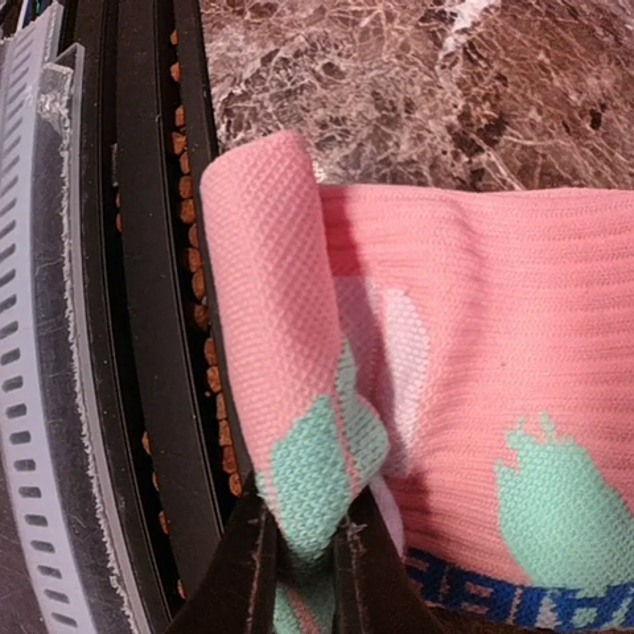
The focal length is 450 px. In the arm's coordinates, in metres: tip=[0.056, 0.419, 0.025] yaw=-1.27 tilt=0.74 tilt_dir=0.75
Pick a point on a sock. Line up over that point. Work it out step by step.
Sock: at (518, 355)
Spot straight below the gripper: (307, 479)
Error right in the picture ≈ 0.037 m
Error up in the picture ≈ 0.023 m
Picture right, in the arm's axes = (cos(yaw), sin(yaw)) = (cos(-1.27), sin(-1.27)) = (0.296, -0.955)
Picture up, in the arm's axes = (-sin(yaw), cos(yaw)) = (0.955, 0.296)
Move = error right * picture right + error up * picture up = 0.037 * (0.296, -0.955) + 0.023 * (0.955, 0.296) = (0.033, -0.029) m
Target = tip + move = (0.056, 0.419) + (0.033, -0.029) = (0.089, 0.390) m
Distance to move = sqrt(0.033^2 + (-0.029)^2) = 0.044 m
Already lined up (within 0.02 m)? 0.044 >= 0.02, so no
